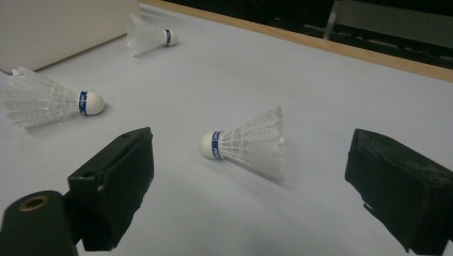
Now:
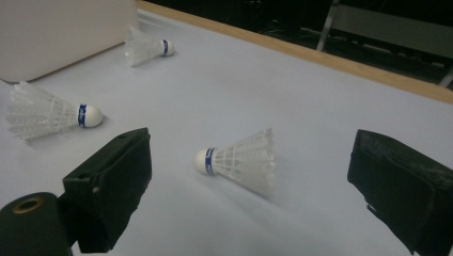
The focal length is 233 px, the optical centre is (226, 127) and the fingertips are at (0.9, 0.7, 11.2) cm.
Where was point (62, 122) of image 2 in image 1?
[63, 109]
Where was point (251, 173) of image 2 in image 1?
[261, 153]
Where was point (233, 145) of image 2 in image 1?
[241, 126]
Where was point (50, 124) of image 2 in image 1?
[51, 112]
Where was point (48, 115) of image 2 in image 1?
[48, 101]
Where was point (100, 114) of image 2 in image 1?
[102, 102]
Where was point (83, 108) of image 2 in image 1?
[84, 94]
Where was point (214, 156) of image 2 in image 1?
[220, 139]
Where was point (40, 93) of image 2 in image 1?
[38, 78]
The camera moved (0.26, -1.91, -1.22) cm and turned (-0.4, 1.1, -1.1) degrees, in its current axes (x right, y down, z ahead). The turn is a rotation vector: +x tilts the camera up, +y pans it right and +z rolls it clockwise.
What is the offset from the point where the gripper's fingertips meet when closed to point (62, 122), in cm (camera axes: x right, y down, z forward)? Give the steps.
Match in image 1: (63, 109)
Lens distortion: small
Without the rotation = (63, 109) rotated by (0.4, -1.1, 1.1) degrees = (57, 104)
Disparity in y = 104 - 122 = -18 px
Pixels from centre = 104 - 127 = -23 px
Depth = (focal length * move down - pixels from centre * move ahead) / disparity = (233 * (-1.91) - (-23) * (-1.22)) / (-18) = (-445.03 - 28.06) / (-18) = -473.09 / (-18) = 26.3 cm
Right of the camera: about -18.7 cm
Down from the camera: about -0.6 cm
From the fingertips = (right, down, depth) - fingertips = (-18.7, -0.6, 26.3) - (0.9, 0.7, 11.2) = (-19.6, -1.3, 15.1) cm
Would closing now pinch that exact spot? no
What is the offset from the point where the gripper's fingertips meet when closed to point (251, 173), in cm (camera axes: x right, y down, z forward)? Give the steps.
Match in image 1: (261, 153)
Lens distortion: small
Without the rotation = (261, 153) rotated by (0.4, -1.1, 1.1) degrees = (256, 152)
Disparity in y = 152 - 173 = -21 px
Pixels from centre = 152 - 127 = 25 px
Depth = (focal length * move down - pixels from centre * move ahead) / disparity = (233 * (-1.91) - 25 * (-1.22)) / (-21) = (-445.03 - (-30.5)) / (-21) = -414.53 / (-21) = 19.7 cm
Right of the camera = (x - centre x) * depth / focal length = (251 - 226) * 19.7 / 233 = 2.1 cm
Down from the camera = (y - centre y) * depth / focal length = (173 - 127) * 19.7 / 233 = 3.9 cm
From the fingertips = (right, down, depth) - fingertips = (2.1, 3.9, 19.7) - (0.9, 0.7, 11.2) = (1.2, 3.2, 8.5) cm
Would closing now pinch that exact spot? no
